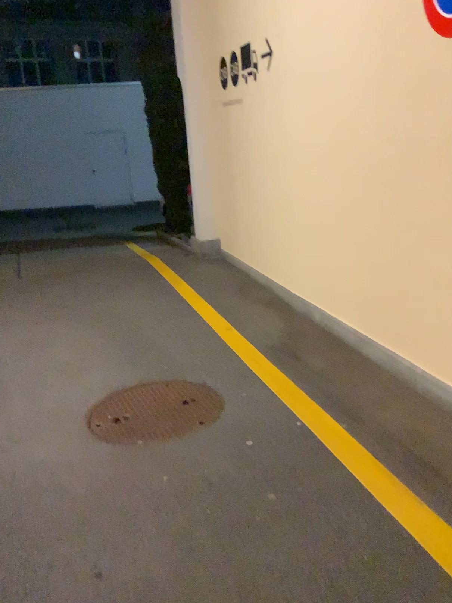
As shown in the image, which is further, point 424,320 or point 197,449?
point 424,320

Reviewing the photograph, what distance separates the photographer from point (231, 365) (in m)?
3.85

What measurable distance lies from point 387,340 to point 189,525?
5.93 feet

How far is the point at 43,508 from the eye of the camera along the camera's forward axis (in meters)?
2.50

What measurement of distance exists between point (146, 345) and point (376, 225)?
1.85m

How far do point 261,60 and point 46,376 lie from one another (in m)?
3.06

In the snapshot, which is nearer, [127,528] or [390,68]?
[127,528]

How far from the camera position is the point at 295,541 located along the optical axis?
2.17 meters

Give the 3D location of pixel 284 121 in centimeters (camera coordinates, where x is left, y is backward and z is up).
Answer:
(-46, -461, 142)

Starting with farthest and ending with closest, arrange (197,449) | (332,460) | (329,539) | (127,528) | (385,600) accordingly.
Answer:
(197,449) > (332,460) > (127,528) > (329,539) > (385,600)

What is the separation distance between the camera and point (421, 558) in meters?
2.03

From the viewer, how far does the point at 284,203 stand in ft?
16.0

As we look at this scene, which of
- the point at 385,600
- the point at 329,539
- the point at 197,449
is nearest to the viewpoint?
the point at 385,600

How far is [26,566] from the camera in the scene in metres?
2.17

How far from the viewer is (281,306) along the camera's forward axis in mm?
4957

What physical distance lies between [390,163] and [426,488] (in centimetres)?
172

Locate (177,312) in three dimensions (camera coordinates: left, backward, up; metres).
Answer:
(0.40, -4.98, -0.09)

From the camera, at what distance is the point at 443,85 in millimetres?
2654

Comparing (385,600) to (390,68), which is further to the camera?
(390,68)

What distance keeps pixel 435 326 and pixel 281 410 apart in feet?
3.01

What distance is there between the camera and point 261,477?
2.59m

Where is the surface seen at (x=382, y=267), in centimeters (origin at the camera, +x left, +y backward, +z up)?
(-93, -349, 20)

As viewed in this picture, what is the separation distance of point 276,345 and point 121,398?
3.81ft
